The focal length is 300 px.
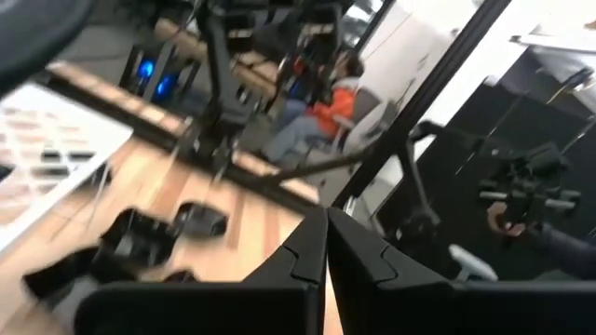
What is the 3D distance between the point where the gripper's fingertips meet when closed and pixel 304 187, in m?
0.78

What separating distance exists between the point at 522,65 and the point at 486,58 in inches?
21.28

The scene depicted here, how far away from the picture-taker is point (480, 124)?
92.99 inches

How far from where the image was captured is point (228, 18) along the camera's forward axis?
45.6 cm

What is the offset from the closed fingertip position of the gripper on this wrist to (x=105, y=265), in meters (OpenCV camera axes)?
(-0.241, 0.094, 0.247)

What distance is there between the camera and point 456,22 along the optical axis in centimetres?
362.7

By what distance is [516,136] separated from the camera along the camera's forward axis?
2.06 metres

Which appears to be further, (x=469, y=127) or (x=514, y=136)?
(x=469, y=127)

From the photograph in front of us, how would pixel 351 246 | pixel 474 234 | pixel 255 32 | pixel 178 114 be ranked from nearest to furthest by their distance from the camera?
1. pixel 351 246
2. pixel 255 32
3. pixel 474 234
4. pixel 178 114

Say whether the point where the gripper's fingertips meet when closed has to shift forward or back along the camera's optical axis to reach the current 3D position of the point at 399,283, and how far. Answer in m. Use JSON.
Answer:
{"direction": "back", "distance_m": 0.053}

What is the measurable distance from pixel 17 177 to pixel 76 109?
13.7 centimetres

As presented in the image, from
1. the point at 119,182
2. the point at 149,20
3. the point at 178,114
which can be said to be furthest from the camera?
the point at 149,20

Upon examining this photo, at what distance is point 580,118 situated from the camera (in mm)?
1779

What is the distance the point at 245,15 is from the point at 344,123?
240.1 cm

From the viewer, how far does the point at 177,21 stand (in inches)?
71.69

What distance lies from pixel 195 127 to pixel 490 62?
3.76 meters

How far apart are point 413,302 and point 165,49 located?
2042 millimetres

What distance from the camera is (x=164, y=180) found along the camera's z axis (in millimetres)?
585

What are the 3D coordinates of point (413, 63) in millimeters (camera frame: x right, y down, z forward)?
(1450, -1371, 3849)

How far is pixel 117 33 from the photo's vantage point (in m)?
3.50

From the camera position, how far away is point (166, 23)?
1704 millimetres

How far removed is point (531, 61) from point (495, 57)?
531 mm

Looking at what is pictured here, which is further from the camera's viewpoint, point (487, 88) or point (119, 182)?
point (487, 88)

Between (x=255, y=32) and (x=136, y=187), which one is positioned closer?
(x=255, y=32)

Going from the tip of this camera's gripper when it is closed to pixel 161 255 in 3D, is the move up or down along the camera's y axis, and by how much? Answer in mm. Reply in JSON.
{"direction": "down", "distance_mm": 100}

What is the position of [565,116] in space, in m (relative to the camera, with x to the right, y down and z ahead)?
(1.652, -0.335, 1.855)

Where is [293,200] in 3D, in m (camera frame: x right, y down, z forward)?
(-0.015, 0.076, 0.774)
